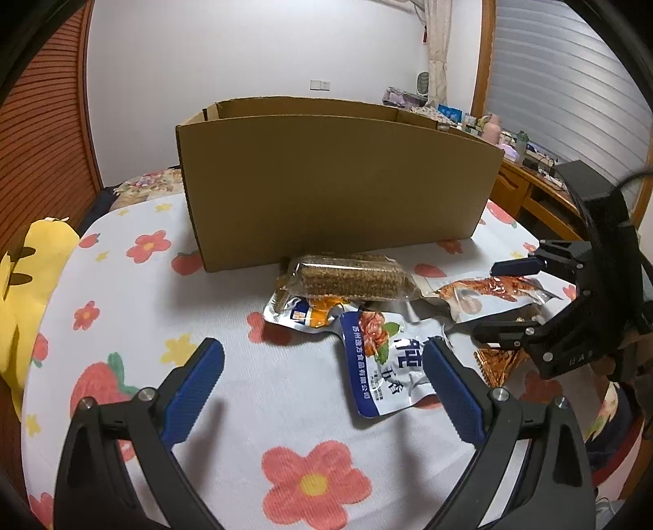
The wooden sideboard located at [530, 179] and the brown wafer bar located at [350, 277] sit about 1382 millimeters from each other.
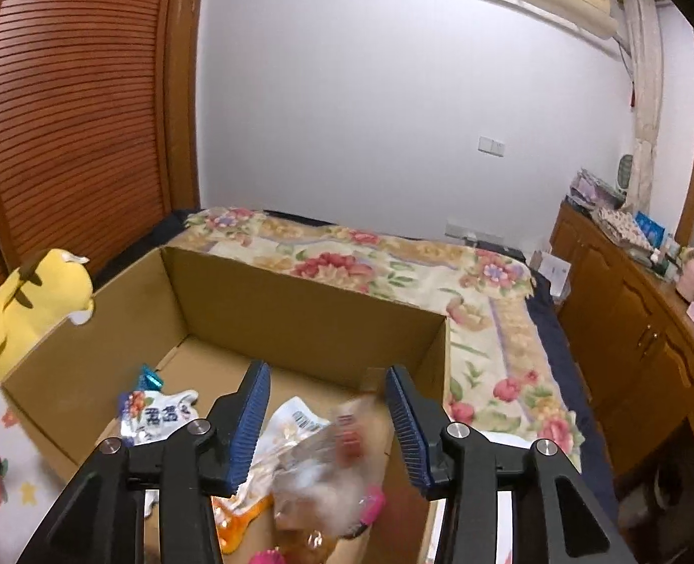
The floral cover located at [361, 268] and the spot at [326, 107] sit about 1208 millimeters from each other.
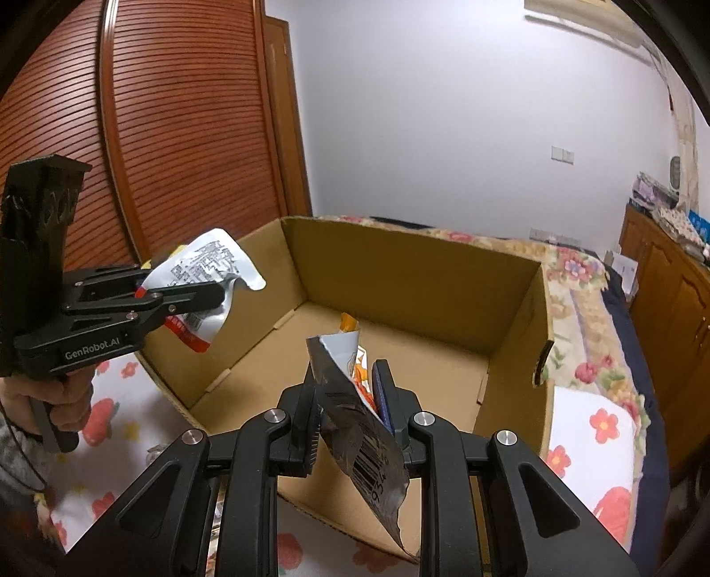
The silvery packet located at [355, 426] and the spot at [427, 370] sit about 216 millimeters from each other.
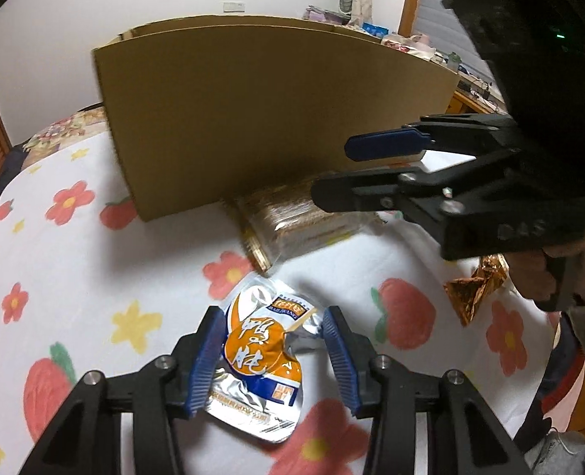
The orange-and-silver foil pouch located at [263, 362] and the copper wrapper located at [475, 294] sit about 158 millimeters from each other.
